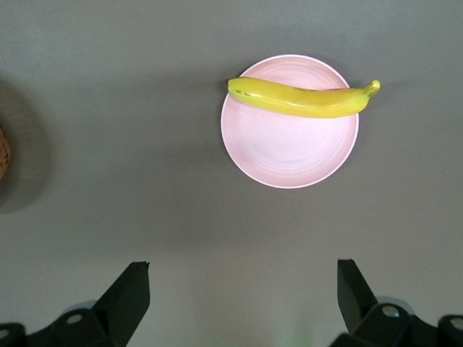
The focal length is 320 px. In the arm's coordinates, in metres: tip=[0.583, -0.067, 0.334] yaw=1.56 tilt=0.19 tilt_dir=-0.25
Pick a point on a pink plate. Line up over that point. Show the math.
Pink plate: at (285, 151)
Spot straight below the gripper: (264, 124)
Error right in the image: about 0.031 m
Error up in the image: about -0.044 m
Image right, in the arm's axes = (cos(yaw), sin(yaw)) = (cos(1.56), sin(1.56)) = (0.011, 1.000)
Image up, in the arm's axes = (-sin(yaw), cos(yaw)) = (-1.000, 0.011)
Move = error right * image right + error up * image up = 0.031 * (0.011, 1.000) + (-0.044) * (-1.000, 0.011) = (0.044, 0.031) m
Target = tip + move = (0.583, -0.067) + (0.044, 0.031) = (0.627, -0.036) m
Distance to move = sqrt(0.044^2 + 0.031^2) = 0.054 m
Lined up before moving (within 0.02 m)? 0.054 >= 0.02, so no
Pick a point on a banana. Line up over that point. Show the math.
Banana: at (277, 98)
Spot straight below the gripper: (264, 124)
Error right in the image: about 0.020 m
Error up in the image: about 0.044 m
Image right, in the arm's axes = (cos(yaw), sin(yaw)) = (cos(1.56), sin(1.56)) = (0.011, 1.000)
Image up, in the arm's axes = (-sin(yaw), cos(yaw)) = (-1.000, 0.011)
Move = error right * image right + error up * image up = 0.020 * (0.011, 1.000) + 0.044 * (-1.000, 0.011) = (-0.044, 0.020) m
Target = tip + move = (0.583, -0.067) + (-0.044, 0.020) = (0.539, -0.047) m
Distance to move = sqrt((-0.044)^2 + 0.020^2) = 0.048 m
Lined up before moving (within 0.02 m)? 0.048 >= 0.02, so no
